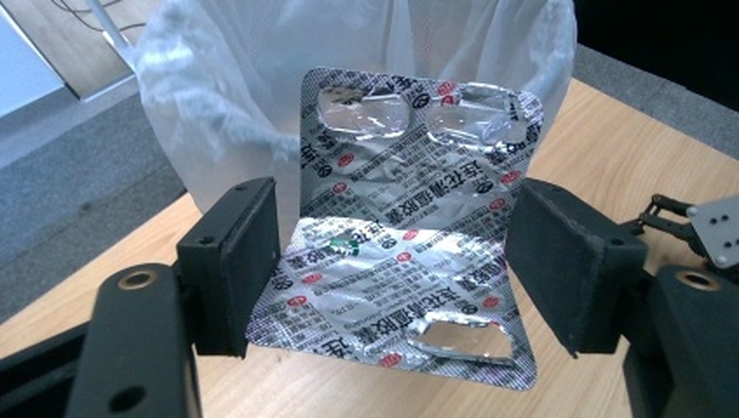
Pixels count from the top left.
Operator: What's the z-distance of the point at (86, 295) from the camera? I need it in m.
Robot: 0.41 m
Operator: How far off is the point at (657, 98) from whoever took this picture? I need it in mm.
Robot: 1346 mm
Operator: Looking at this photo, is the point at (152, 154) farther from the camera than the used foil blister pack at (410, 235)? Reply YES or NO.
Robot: YES
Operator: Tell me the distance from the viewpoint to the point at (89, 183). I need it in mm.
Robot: 1253 mm
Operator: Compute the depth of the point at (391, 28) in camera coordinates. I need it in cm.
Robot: 32 cm
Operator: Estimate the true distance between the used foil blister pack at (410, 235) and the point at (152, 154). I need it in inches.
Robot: 56 in
